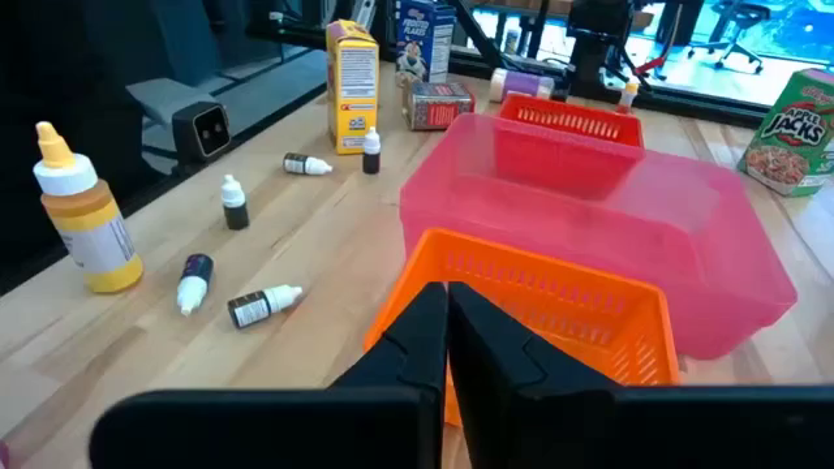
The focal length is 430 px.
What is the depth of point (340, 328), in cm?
28.8
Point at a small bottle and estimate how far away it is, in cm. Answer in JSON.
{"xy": [232, 194], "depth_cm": 34.5}
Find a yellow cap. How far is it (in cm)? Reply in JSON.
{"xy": [59, 158], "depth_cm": 24.3}
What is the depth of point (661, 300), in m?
0.245
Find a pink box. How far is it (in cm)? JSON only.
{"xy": [639, 213], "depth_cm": 41.9}
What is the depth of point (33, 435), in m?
0.218
